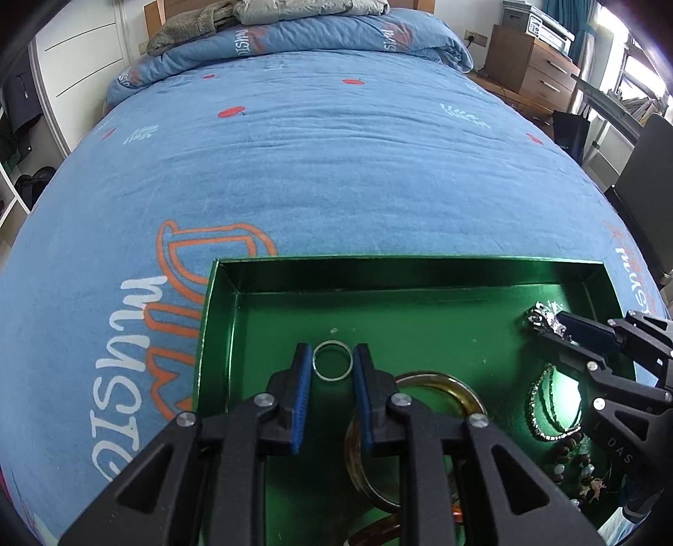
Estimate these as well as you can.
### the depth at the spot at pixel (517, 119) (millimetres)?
Looks like 410 millimetres.

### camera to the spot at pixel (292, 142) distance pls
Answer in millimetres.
Depth: 244 millimetres.

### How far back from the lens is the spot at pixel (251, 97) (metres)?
I'd say 0.34 metres.

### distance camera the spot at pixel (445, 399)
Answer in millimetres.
Depth: 115 millimetres.

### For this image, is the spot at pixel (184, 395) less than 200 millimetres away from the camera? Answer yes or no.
Yes

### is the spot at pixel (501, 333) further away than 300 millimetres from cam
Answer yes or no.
No

